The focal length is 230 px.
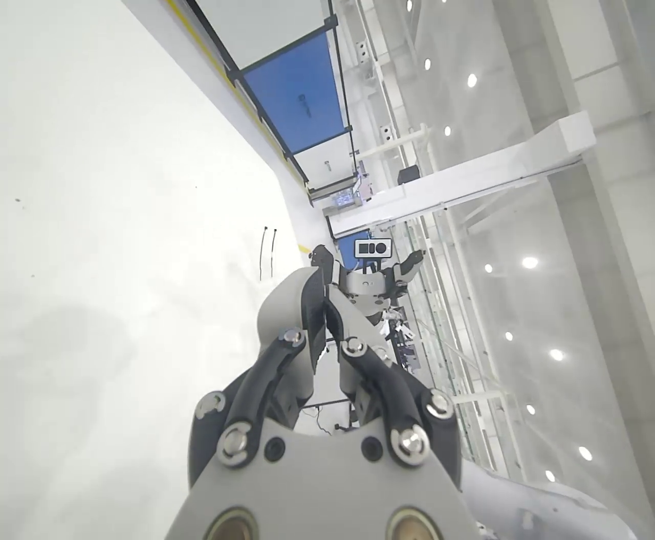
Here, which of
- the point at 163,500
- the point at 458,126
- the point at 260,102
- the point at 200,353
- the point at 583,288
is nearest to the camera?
the point at 163,500

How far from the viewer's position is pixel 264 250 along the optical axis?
0.497 m

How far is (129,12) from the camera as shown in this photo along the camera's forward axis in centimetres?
27.4

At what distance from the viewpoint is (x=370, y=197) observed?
123.89 inches

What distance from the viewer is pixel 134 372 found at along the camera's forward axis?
0.186m

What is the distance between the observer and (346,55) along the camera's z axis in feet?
12.695

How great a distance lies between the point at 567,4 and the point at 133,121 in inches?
160.94

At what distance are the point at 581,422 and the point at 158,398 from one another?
4.686 metres

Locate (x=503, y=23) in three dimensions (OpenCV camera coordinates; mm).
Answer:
(2191, -3000, 2734)

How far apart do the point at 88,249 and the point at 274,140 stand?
2.345 m

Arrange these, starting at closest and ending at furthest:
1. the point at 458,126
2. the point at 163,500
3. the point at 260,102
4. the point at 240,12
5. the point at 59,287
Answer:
the point at 59,287 → the point at 163,500 → the point at 240,12 → the point at 260,102 → the point at 458,126

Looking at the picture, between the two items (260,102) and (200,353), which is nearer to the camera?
(200,353)

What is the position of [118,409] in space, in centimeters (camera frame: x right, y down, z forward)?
(-15.0, 10.2, 17.0)

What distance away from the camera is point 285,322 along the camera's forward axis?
10.0 cm

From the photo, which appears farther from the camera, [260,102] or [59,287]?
[260,102]

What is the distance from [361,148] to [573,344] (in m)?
4.088

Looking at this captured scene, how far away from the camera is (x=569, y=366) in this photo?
9.353ft

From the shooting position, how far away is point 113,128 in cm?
21.8

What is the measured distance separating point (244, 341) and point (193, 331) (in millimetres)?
99

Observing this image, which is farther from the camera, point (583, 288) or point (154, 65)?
point (583, 288)

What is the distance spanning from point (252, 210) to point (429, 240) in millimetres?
4447

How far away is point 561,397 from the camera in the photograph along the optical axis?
9.962ft

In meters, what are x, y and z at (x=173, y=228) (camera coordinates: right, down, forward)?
(-0.169, -0.052, 0.262)
